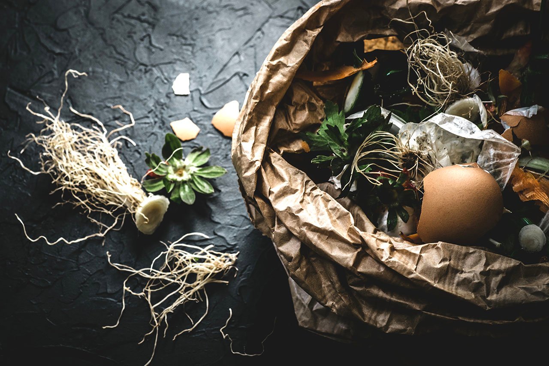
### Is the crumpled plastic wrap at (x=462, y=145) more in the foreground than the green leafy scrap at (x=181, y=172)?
yes

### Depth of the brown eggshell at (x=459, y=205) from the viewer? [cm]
It's 31.7 centimetres away.

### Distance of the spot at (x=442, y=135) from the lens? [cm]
Approximately 34.2 centimetres.

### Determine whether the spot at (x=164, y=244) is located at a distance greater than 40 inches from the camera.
no

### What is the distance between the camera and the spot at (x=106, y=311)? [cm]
It's roughly 39.6 centimetres from the lens.

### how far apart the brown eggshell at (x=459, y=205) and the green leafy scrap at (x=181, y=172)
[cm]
~17.6 centimetres

